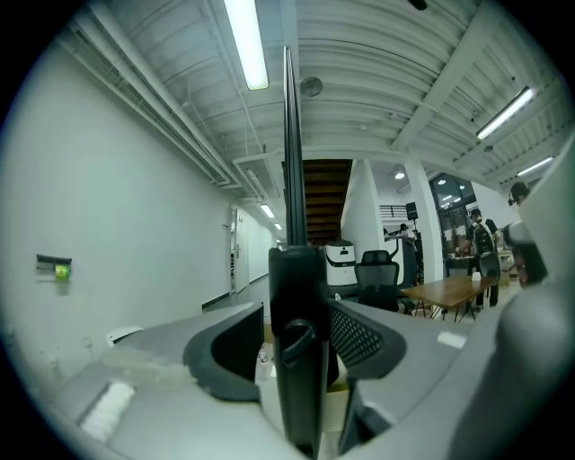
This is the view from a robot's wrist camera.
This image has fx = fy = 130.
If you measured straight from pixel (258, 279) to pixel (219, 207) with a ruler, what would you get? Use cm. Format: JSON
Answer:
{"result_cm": 267}
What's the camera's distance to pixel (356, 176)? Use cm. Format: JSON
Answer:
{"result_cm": 228}
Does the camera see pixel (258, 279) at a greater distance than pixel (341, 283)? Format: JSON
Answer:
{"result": true}
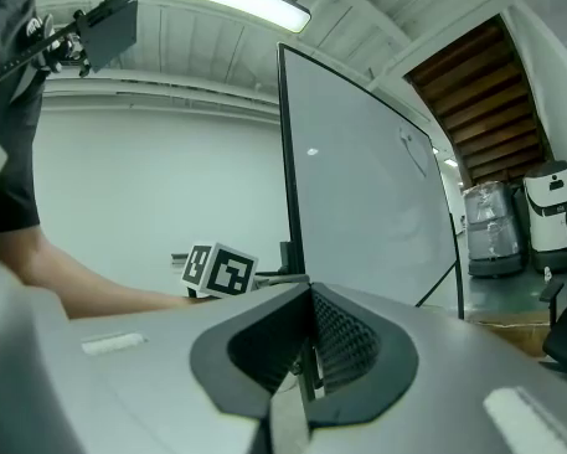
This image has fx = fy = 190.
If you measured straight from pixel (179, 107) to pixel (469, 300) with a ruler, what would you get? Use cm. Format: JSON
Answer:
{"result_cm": 348}
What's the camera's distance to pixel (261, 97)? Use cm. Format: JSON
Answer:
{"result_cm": 158}
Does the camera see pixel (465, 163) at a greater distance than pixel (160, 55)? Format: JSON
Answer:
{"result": true}
